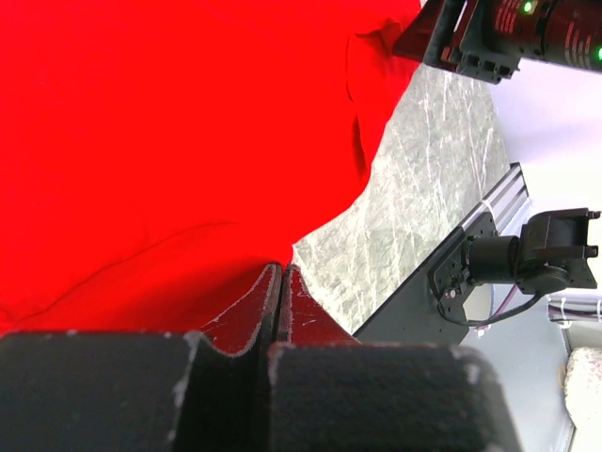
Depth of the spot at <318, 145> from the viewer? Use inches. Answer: Around 13.0 in.
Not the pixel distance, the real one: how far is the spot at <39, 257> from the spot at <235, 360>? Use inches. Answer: They're about 8.0 in apart.
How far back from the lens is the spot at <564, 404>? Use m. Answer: The camera is 0.727 m from the spot at <564, 404>.
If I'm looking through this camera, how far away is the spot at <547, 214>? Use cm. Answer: Its depth is about 42.3 cm.
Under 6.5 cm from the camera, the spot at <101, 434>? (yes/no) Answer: Yes.
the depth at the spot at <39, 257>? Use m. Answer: Somewhere near 0.196 m.
